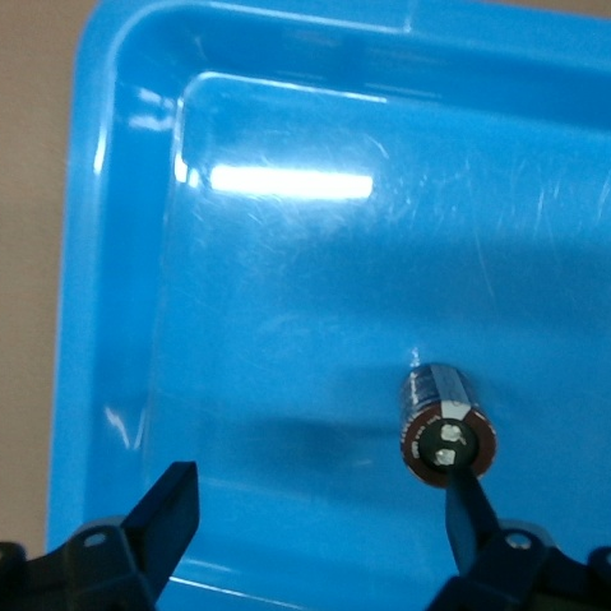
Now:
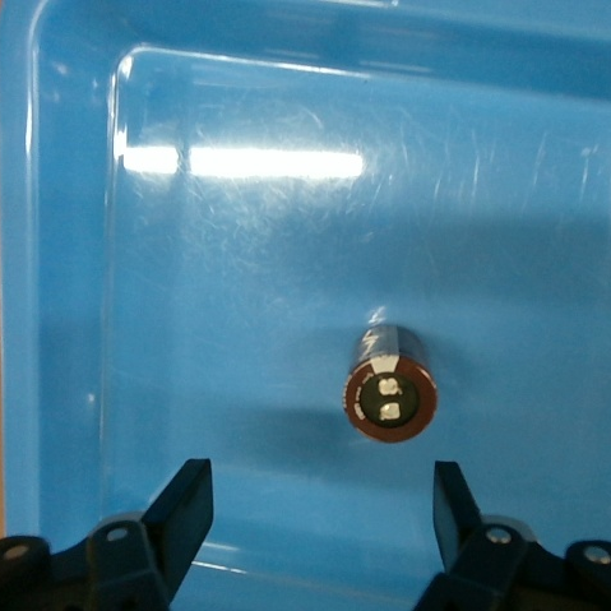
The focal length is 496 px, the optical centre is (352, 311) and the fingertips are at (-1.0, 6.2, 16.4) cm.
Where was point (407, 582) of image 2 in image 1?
out of view
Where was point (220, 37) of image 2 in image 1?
[285, 64]
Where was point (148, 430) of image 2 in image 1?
[191, 452]
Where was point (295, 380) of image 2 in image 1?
[345, 409]
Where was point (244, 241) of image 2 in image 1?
[302, 267]
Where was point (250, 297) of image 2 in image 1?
[305, 324]
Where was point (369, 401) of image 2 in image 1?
[428, 442]
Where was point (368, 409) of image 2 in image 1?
[424, 450]
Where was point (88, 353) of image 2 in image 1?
[138, 373]
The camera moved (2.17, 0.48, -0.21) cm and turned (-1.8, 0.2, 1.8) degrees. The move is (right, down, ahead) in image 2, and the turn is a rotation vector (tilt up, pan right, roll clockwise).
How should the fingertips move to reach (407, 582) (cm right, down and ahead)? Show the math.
Match in image 1: out of view, so can't triangulate
Depth by eye ≈ 22.1 cm
Right of the camera = (x - centre x) × depth / focal length = (407 - 352) × 22.1 / 496 = 2.5 cm
Down from the camera = (y - centre y) × depth / focal length = (582 - 311) × 22.1 / 496 = 12.1 cm
From the fingertips = (right, down, depth) - fingertips = (2.5, 12.1, 22.1) - (-1.0, 6.2, 16.4) = (3.5, 5.9, 5.7) cm
If I closed now, would that point be between the fingertips? no
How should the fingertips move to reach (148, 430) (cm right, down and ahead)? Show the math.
Match in image 1: (191, 452)
Lens distortion: small
With the camera's turn undone = (191, 452) rotated by (1.8, -0.2, -1.8) degrees = (195, 440)
Parallax in x = 195 - 148 = 47 px
Pixels from centre = 195 - 352 = -157 px
Depth = (focal length × move right - pixels from centre × move ahead) / parallax = (496 × 2.17 - (-157) × (-0.21)) / 47 = (1076.32 - 32.97) / 47 = 1043.35 / 47 = 22.2 cm
Right of the camera = (x - centre x) × depth / focal length = (148 - 352) × 22.2 / 496 = -9.1 cm
Down from the camera = (y - centre y) × depth / focal length = (430 - 311) × 22.2 / 496 = 5.3 cm
From the fingertips = (right, down, depth) - fingertips = (-9.1, 5.3, 22.2) - (-1.0, 6.2, 16.4) = (-8.1, -0.9, 5.8) cm
If I closed now, would that point be between the fingertips? no
